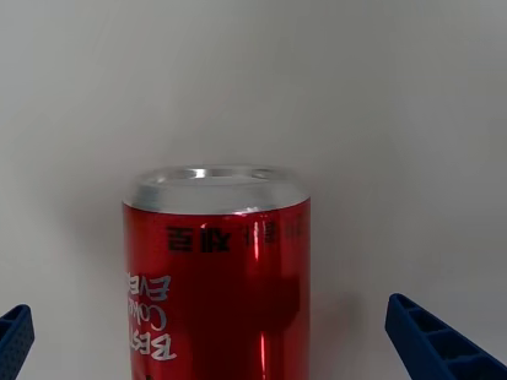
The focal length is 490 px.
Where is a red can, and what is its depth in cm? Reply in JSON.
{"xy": [219, 316], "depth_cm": 11.6}
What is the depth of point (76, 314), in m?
0.195
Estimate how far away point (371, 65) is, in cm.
14.2
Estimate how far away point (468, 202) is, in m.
0.137
